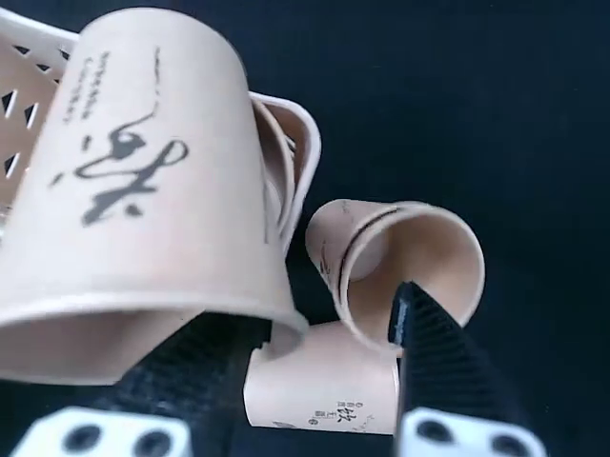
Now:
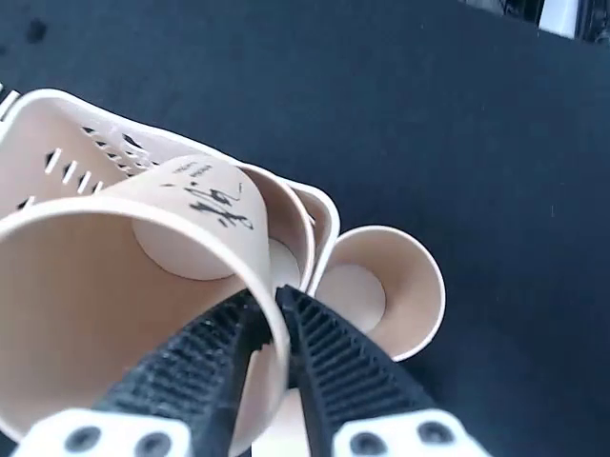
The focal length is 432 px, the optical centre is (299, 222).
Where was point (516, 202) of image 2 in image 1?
[521, 121]
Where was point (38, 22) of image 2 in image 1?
out of view
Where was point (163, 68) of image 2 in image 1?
out of view
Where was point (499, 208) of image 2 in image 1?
[503, 128]
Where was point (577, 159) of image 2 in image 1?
[588, 69]
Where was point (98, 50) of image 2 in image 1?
out of view
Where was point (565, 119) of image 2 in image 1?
[576, 24]
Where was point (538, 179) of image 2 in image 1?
[546, 94]
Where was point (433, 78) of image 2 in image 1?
out of view
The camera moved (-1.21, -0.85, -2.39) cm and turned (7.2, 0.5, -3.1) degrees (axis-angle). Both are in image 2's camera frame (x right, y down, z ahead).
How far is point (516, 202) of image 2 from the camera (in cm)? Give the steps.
In image 1: (521, 121)
Lens distortion: small
Without the rotation = (521, 121) rotated by (-7.2, -0.5, 3.1) degrees = (516, 189)
Parallax in y = 189 - 202 = -13 px
Pixels from centre = 189 - 222 = -33 px
Depth = (focal length * move down - pixels from centre * move ahead) / parallax = (432 * (-0.85) - (-33) * (-2.39)) / (-13) = (-367.2 - 78.87) / (-13) = -446.07 / (-13) = 34.3 cm
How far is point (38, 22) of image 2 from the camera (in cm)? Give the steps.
In image 1: out of view, so can't triangulate
Estimated depth: about 35.1 cm
